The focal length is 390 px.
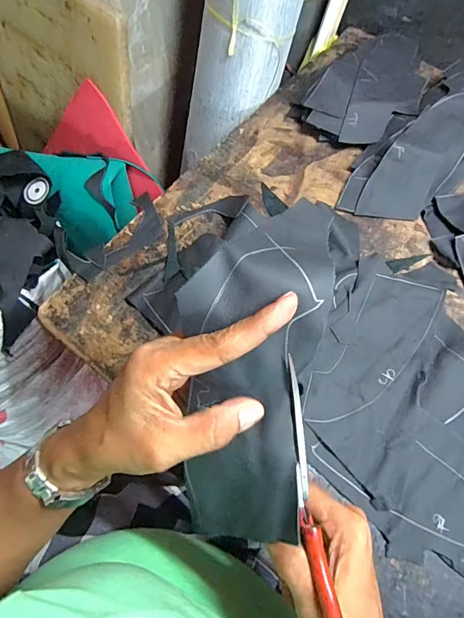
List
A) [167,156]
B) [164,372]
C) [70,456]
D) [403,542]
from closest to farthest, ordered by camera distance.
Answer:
1. [164,372]
2. [70,456]
3. [403,542]
4. [167,156]

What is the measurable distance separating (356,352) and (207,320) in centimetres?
23.0

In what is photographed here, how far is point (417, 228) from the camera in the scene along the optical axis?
17.73 inches

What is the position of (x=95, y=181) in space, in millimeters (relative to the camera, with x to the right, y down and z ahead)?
(-192, -180, 545)

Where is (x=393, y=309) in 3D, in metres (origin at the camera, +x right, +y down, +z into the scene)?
(0.170, 0.000, 0.406)

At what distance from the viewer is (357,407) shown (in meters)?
0.364

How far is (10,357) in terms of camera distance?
1.795ft

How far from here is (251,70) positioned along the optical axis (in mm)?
485

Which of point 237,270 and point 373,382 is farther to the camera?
point 373,382

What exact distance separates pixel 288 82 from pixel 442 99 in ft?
0.680

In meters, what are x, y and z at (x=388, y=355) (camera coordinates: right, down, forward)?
(0.157, 0.047, 0.387)

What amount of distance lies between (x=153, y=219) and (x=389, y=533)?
38.3cm

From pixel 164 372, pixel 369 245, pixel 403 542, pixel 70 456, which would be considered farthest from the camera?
pixel 369 245

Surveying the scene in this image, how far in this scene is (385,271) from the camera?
1.373 ft

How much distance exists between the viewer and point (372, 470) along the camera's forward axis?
0.345 m

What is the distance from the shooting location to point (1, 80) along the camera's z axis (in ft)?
2.208

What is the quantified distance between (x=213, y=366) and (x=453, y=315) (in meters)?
0.326

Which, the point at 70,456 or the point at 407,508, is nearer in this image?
the point at 70,456

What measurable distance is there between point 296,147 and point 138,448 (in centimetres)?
42.2

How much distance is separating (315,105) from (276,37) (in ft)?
0.298

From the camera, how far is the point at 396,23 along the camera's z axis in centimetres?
60.2

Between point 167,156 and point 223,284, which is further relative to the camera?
point 167,156

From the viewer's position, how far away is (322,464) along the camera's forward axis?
1.142ft
